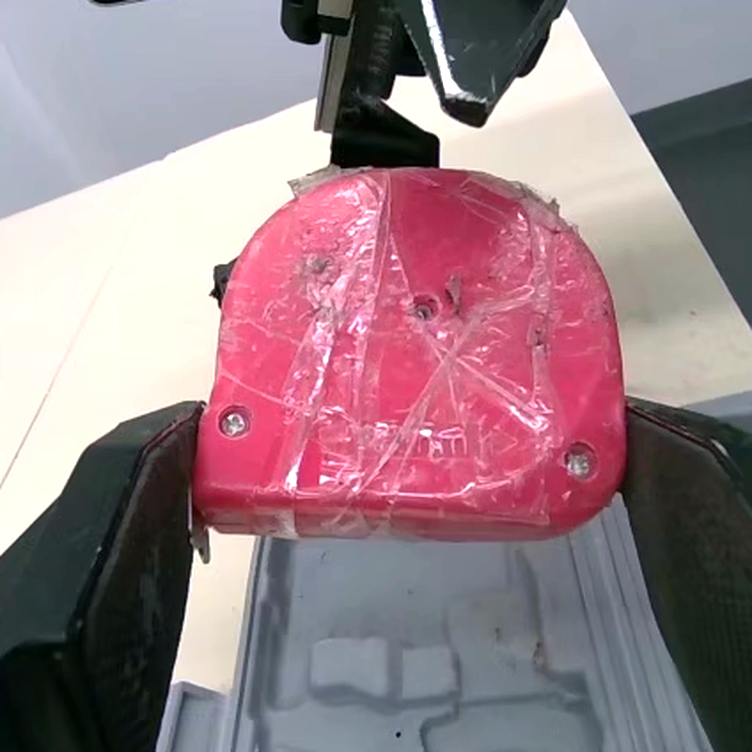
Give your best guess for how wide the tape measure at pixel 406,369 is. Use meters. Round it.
0.06

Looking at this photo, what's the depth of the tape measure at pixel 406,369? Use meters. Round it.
0.09

